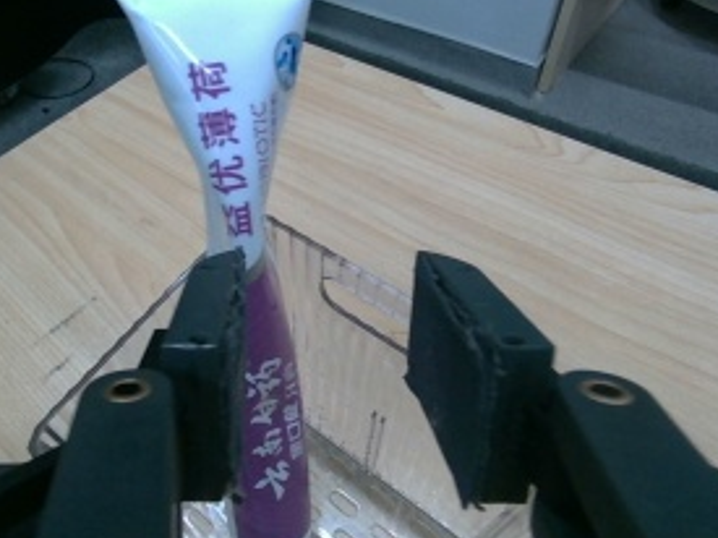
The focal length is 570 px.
[request] What distance is the spot at pixel [6, 181] from the camera at (inches)? No need to be exact. Just the number.
[reply] 13
[request] Does the spot at pixel [53, 351] or the spot at pixel [283, 393] sit farther from the camera?
[reply] spot at pixel [53, 351]
[request] Tell me how far into the scene the spot at pixel [82, 359] sits, measured from the camera. I need it in inches. No need to be exact. Just the number.
[reply] 10
[request] how far away is the spot at pixel [71, 377] from the camera in this shot
I need it in inches. No need to be exact. Just the number.
[reply] 10
[request] What's the distance from my viewpoint to the spot at pixel [648, 335] (inches)? No need to be exact. Just the number.
[reply] 11
